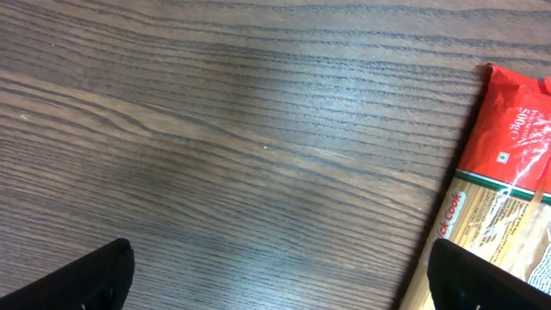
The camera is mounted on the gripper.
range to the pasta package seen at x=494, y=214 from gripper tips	0.15 m
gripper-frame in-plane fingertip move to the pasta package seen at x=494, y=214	right by 0.13 m, then down by 0.03 m
